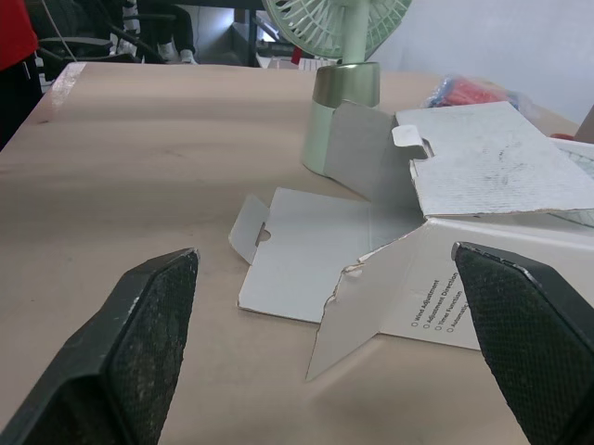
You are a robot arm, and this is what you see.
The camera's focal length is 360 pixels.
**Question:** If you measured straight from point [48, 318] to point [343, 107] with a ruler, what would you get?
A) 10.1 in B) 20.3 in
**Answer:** A

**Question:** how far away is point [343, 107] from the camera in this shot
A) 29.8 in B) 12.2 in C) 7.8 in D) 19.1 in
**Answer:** B

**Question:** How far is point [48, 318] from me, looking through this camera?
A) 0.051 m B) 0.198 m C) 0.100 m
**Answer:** B

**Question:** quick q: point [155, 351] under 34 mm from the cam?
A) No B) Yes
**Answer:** A

